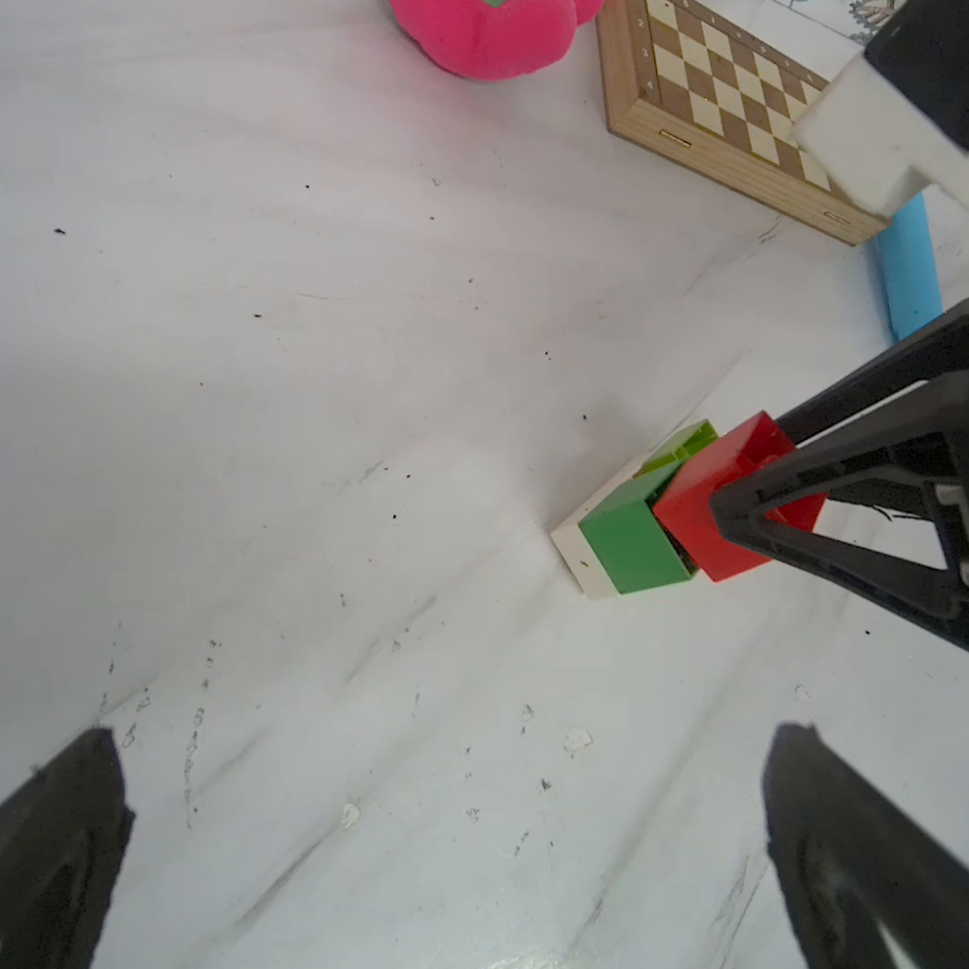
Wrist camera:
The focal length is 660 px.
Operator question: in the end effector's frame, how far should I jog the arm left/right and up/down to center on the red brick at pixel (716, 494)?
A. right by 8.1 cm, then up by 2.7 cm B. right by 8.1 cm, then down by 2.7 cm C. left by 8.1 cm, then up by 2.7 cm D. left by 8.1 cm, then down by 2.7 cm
B.
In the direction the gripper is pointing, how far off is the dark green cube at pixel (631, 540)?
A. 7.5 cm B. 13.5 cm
B.
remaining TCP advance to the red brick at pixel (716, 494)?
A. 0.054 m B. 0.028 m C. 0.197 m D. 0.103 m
D.
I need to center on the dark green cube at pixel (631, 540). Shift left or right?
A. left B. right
B.
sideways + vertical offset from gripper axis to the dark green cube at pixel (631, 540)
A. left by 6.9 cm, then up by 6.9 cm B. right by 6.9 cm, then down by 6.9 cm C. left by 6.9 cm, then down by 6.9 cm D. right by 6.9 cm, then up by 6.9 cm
B.
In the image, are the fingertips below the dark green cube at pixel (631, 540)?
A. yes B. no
A.
